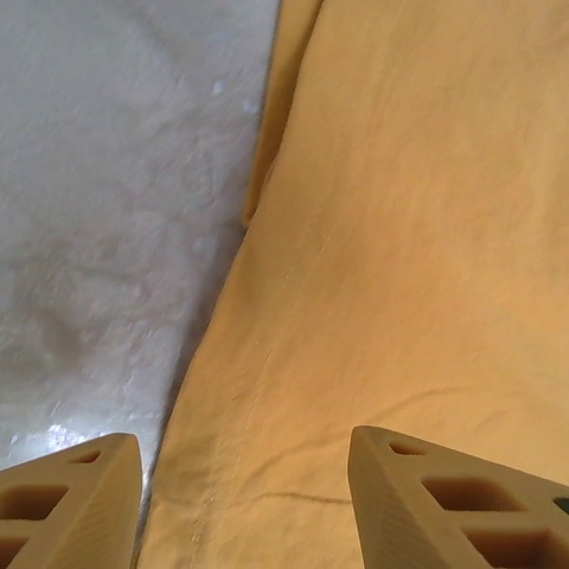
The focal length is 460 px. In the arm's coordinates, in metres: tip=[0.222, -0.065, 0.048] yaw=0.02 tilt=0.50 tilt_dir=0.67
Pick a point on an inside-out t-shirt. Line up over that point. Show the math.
Inside-out t-shirt: pixel (432, 237)
Going straight down, the gripper lands at: (191, 389)
Gap right in the image ≈ 0.078 m
Gap up in the image ≈ 0.039 m
Image right, in the arm's axes = (cos(yaw), sin(yaw)) = (cos(0.02), sin(0.02)) = (1.000, 0.020)
Image up, in the arm's axes = (-sin(yaw), cos(yaw)) = (-0.020, 1.000)
Move = gap right × image right + gap up × image up = 0.078 × (1.000, 0.020) + 0.039 × (-0.020, 1.000) = (0.077, 0.041) m
Target = tip + move = (0.222, -0.065) + (0.077, 0.041) = (0.299, -0.024) m
Length of the move = √(0.077² + 0.041²) = 0.087 m
Lined up before the move (within 0.02 m)? 0.087 ≥ 0.02, so no
